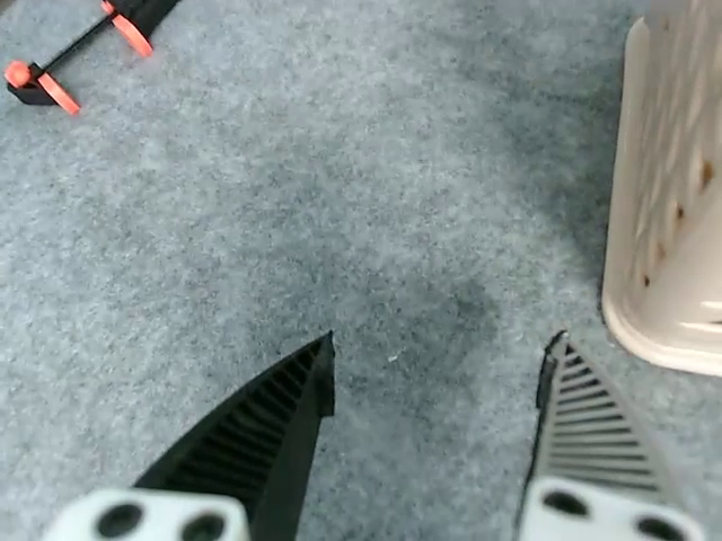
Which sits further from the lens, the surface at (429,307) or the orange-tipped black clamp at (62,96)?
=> The orange-tipped black clamp at (62,96)
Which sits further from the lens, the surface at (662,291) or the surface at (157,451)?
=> The surface at (157,451)
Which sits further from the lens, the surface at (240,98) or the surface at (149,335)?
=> The surface at (240,98)
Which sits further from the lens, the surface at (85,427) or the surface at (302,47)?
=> The surface at (302,47)
